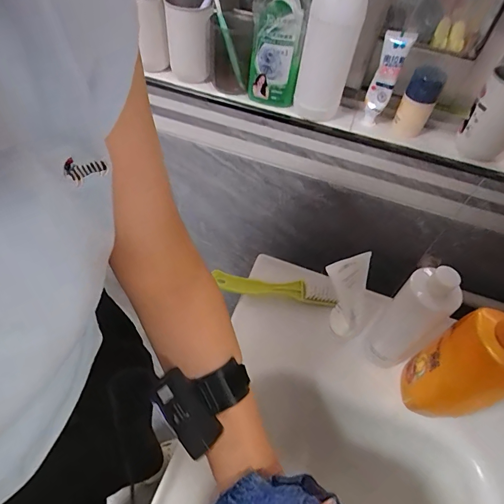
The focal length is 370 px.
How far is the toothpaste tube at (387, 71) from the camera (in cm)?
59.8
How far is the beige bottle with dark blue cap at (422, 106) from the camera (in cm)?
61.9
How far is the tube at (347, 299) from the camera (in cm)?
52.7
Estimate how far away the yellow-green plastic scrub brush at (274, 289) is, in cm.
60.9
